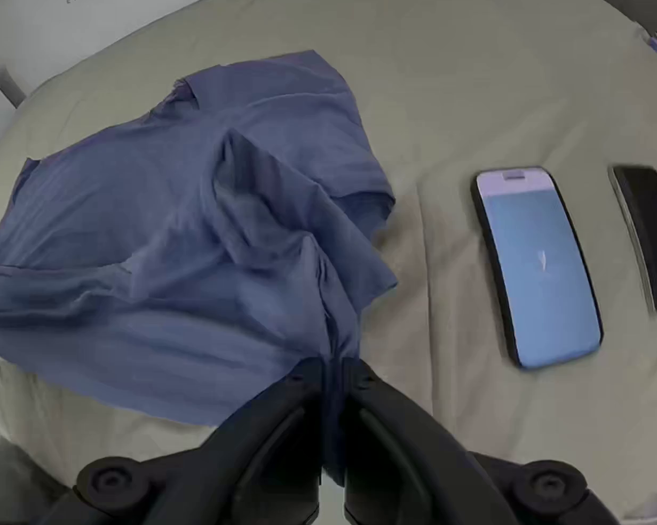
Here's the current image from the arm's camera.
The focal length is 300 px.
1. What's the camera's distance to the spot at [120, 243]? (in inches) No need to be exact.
8
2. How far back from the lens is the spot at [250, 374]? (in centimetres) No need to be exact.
16
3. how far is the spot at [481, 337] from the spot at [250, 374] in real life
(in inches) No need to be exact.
5
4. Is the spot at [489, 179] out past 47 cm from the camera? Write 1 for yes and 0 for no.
0
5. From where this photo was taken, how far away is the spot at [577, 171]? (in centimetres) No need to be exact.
20
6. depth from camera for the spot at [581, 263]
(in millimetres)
168
